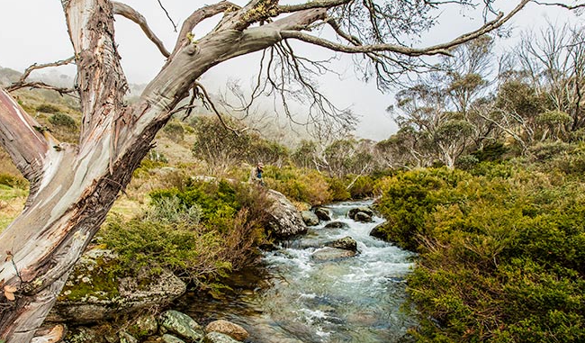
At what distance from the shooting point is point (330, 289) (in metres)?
6.09

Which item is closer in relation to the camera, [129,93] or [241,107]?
[129,93]

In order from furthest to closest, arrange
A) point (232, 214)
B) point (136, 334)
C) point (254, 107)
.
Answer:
point (232, 214), point (254, 107), point (136, 334)

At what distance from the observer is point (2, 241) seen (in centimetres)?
133

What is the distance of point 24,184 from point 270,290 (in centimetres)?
1042

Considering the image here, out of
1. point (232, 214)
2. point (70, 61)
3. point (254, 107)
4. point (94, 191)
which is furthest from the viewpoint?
point (232, 214)

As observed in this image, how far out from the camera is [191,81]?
1.96 m

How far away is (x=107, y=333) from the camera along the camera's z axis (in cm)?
348

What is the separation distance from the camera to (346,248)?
28.4ft

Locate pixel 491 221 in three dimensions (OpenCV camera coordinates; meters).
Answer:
(3.05, 0.79, 4.37)

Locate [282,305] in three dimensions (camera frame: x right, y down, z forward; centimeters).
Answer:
(-22, 268, 527)

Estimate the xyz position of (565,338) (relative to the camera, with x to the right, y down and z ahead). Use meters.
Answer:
(2.54, 1.58, 2.65)

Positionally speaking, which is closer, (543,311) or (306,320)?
(543,311)

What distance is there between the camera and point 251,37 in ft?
6.91

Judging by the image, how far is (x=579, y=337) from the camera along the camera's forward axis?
2608 millimetres

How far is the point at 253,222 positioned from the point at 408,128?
28773 millimetres

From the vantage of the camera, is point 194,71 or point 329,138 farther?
point 329,138

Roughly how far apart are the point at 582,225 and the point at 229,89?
4.87m

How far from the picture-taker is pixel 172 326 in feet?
12.7

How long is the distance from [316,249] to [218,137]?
9794 mm

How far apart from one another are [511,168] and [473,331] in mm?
11137

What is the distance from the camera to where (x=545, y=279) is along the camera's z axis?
3.03 metres

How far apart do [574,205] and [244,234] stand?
239 inches
